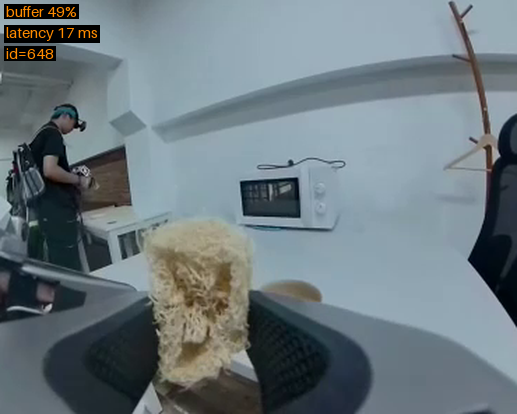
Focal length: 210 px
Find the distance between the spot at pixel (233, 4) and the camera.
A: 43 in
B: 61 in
A

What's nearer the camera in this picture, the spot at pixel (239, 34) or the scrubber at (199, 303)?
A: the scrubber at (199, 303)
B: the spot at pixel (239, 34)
A

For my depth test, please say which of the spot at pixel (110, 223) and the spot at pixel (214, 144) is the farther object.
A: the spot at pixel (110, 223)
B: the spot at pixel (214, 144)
B

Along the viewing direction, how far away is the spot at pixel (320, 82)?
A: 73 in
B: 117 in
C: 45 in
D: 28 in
C

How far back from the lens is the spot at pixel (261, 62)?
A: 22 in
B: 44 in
B

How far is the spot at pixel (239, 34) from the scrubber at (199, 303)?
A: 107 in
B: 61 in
B

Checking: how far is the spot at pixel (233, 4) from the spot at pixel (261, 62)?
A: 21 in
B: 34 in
A

